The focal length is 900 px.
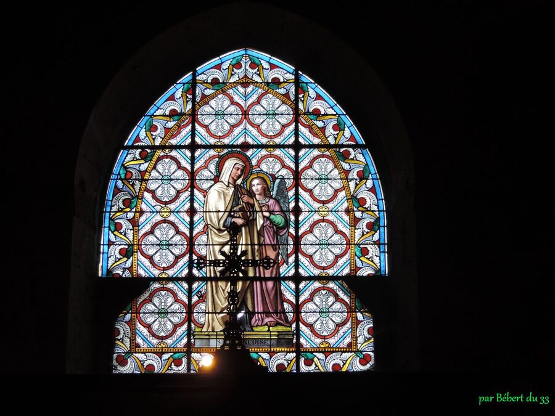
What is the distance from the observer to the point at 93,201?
8430 mm

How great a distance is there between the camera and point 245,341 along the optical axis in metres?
8.16

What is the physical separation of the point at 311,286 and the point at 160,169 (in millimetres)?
1862

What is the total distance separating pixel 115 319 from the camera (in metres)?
8.27

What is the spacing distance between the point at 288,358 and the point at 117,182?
237 cm

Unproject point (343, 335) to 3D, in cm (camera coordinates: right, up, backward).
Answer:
(60, -116, -822)

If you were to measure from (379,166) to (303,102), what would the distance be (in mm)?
1002

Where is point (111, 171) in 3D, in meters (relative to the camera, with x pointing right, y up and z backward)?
(-1.61, 0.35, -8.75)

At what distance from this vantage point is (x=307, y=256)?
8484 mm

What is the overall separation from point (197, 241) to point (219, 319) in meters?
0.78

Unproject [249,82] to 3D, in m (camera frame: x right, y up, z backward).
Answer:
(-0.28, 1.26, -9.06)

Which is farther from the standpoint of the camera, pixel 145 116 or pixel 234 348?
pixel 145 116

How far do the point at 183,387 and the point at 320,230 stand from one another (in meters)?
2.97

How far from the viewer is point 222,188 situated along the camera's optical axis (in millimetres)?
8695

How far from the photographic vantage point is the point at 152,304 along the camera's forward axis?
8.34 metres

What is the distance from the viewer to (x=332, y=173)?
28.7 ft

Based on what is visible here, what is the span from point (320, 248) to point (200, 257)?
6.60 ft

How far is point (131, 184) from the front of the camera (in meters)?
8.72

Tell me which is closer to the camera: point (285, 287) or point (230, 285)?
point (230, 285)

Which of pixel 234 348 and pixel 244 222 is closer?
pixel 234 348

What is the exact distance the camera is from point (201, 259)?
6.63 m
